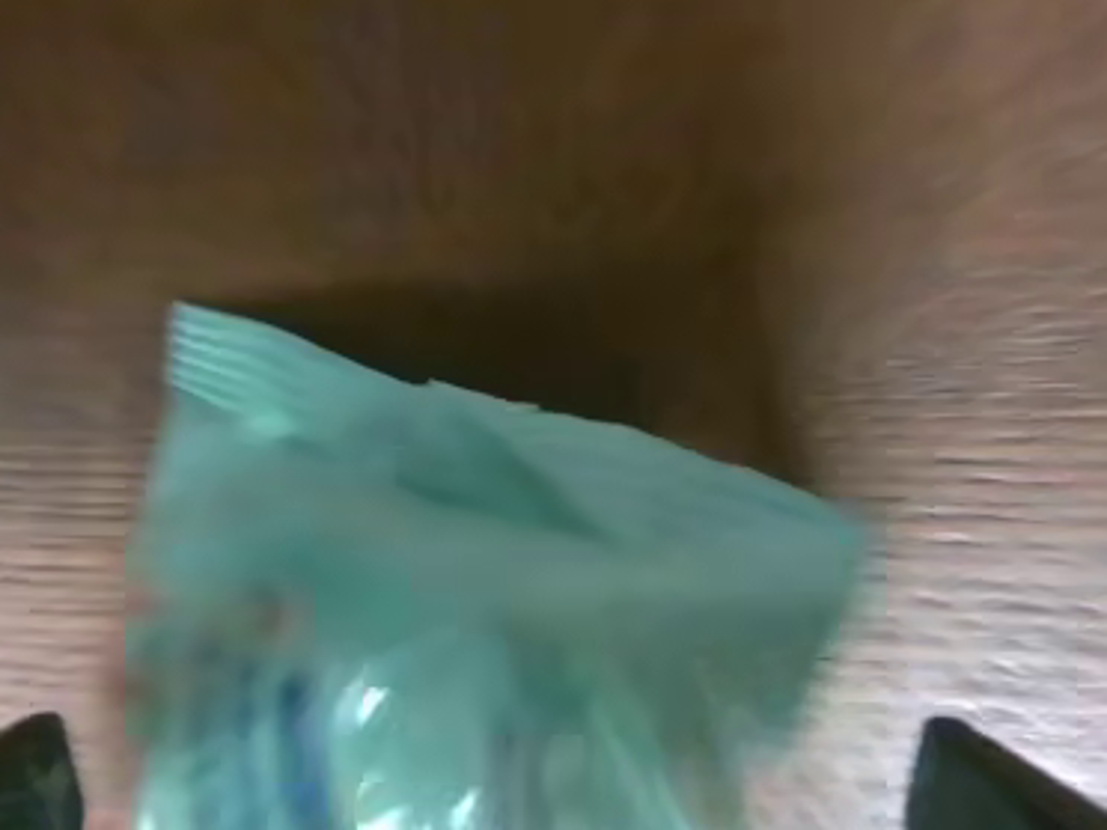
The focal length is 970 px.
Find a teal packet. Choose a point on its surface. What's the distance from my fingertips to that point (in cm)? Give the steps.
Where the fingertips would meet: pixel (495, 764), depth ≈ 9.5 cm
Teal packet: pixel (480, 593), depth ≈ 10.4 cm
Forward = object depth − fingertip depth = 10.4 − 9.5 = 0.9 cm
Right of the fingertips ≈ -0.2 cm
Down from the fingertips ≈ -1.5 cm
Straight-line distance = √(forward² + right² + down²) = √(0.9² + (-0.2)² + (-1.5)²) = 1.8 cm
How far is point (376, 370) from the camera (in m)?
0.11
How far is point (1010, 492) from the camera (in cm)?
10.4
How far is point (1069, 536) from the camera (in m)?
0.10
